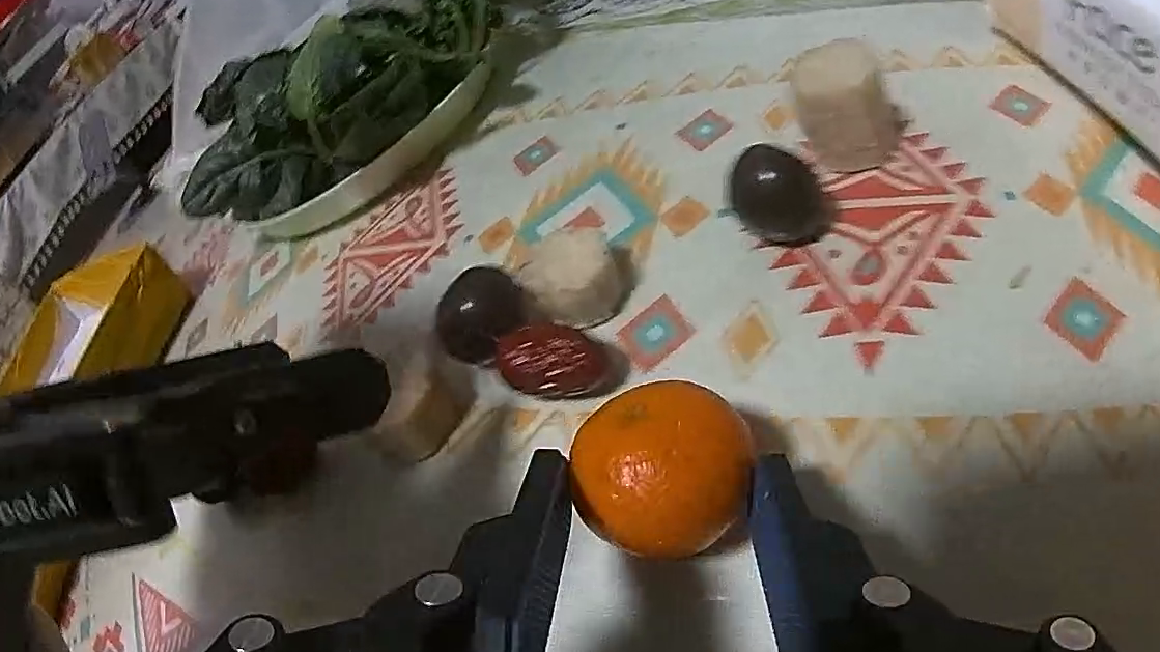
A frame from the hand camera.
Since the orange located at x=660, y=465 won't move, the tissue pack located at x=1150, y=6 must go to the left in the image to meet it.
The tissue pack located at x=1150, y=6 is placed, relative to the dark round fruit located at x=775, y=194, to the right in this shot.
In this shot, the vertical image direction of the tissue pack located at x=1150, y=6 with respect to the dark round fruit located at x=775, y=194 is up.
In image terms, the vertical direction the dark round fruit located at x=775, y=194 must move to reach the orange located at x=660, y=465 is down.
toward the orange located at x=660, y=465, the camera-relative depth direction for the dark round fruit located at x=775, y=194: closer
